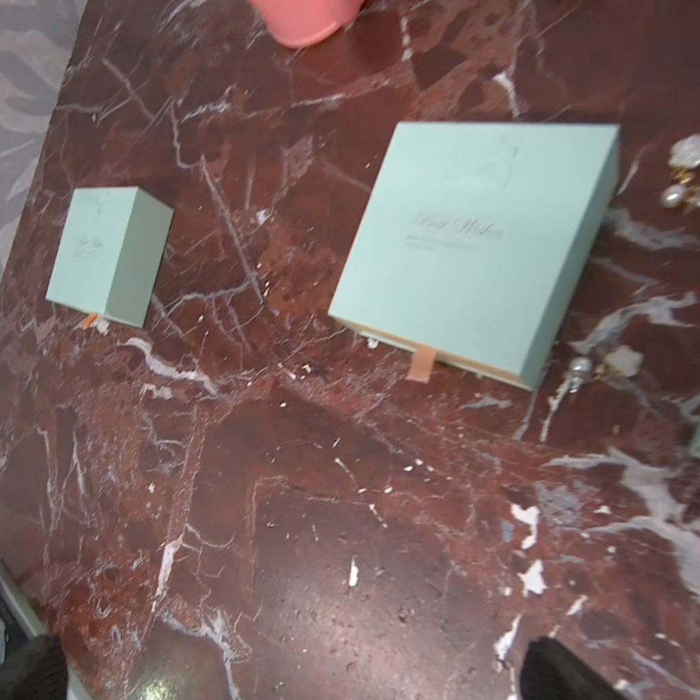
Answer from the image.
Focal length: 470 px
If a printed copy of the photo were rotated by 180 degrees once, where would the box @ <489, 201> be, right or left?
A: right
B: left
B
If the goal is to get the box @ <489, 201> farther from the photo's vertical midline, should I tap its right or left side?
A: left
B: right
A
